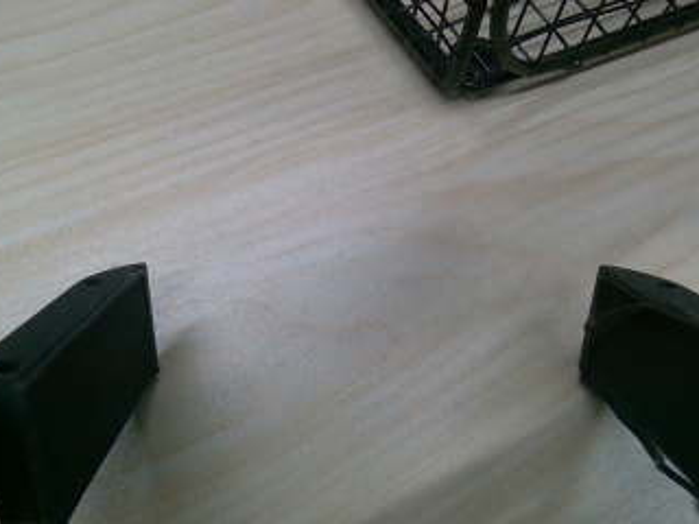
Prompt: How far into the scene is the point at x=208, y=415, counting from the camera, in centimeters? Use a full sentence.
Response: Relative to the camera, the point at x=208, y=415 sits at a depth of 9.7 centimeters.

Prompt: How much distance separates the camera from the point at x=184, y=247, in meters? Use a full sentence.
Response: The camera is separated from the point at x=184, y=247 by 0.115 meters.

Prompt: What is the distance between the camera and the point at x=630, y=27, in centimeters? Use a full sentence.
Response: From the viewpoint of this photo, the point at x=630, y=27 is 14.5 centimeters away.

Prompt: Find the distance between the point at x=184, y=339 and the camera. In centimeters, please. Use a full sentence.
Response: The point at x=184, y=339 appears at a camera distance of 10.5 centimeters.

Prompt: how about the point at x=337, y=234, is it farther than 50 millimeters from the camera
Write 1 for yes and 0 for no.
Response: 1

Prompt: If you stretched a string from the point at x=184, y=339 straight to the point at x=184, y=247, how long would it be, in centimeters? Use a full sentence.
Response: The estimated distance from the point at x=184, y=247 to the point at x=184, y=339 is 2.4 centimeters.

